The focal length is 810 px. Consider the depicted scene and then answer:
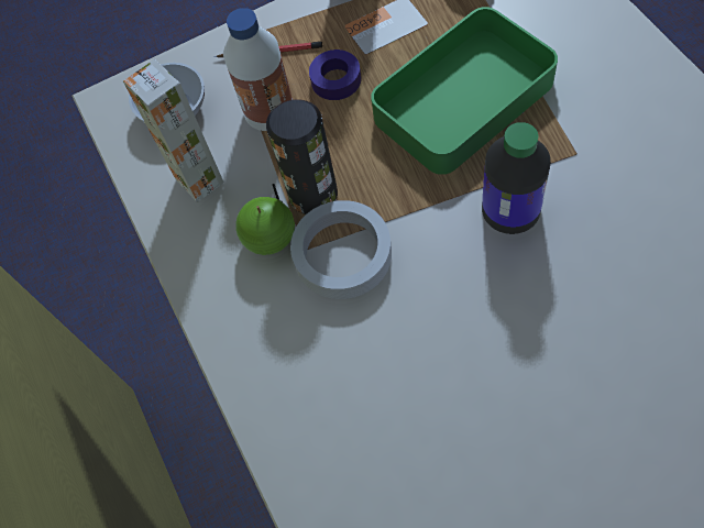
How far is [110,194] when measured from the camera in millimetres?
1902

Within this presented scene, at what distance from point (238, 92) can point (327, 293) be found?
0.245 meters

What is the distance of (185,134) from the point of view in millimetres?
796

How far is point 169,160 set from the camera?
839 millimetres

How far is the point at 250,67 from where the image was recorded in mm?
826

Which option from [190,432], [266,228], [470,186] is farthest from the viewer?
[190,432]

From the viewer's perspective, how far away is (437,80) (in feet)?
3.025

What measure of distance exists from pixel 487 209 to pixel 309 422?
27.5 centimetres

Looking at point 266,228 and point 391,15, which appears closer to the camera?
point 266,228

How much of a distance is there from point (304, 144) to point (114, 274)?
1167 millimetres

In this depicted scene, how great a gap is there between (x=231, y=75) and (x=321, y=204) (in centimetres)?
16.6

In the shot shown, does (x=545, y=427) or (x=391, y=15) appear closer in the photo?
(x=545, y=427)

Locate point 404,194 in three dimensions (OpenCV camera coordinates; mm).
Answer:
(56, -74, 861)

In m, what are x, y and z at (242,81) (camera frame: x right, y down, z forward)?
(-0.114, -0.190, 0.845)

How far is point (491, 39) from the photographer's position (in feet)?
3.091

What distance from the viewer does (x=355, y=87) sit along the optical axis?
926 mm

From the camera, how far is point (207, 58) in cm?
97.8
